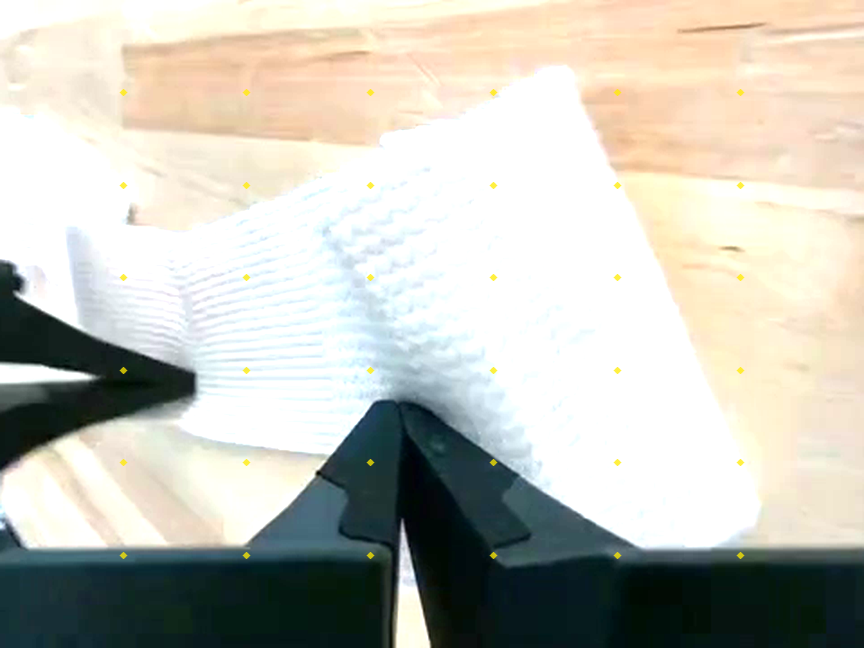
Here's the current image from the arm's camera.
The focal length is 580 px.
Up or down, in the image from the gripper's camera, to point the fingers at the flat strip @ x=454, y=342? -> up
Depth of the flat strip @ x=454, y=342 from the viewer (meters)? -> 0.100 m
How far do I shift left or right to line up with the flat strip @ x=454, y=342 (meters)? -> right 0.008 m
